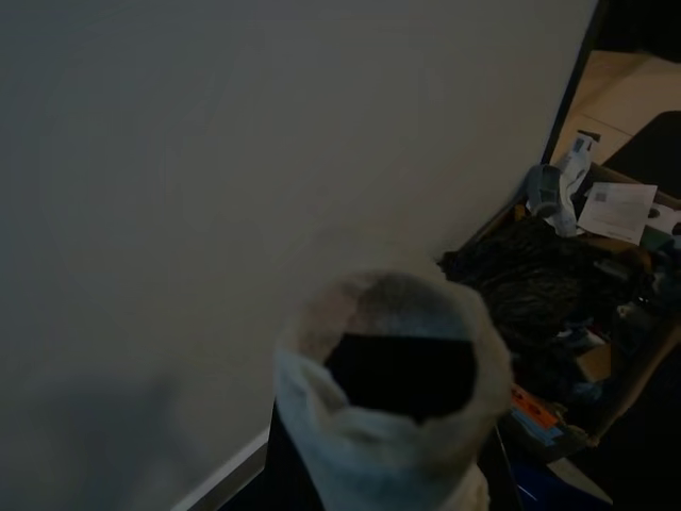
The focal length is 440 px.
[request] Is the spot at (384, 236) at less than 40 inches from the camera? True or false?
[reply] True
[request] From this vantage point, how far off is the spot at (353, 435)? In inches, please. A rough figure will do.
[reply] 4
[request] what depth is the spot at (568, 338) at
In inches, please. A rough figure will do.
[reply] 25
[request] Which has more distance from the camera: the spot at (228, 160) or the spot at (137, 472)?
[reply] spot at (137, 472)
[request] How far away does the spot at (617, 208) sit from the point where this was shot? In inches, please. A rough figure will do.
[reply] 28
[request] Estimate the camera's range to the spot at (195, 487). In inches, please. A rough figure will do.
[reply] 23
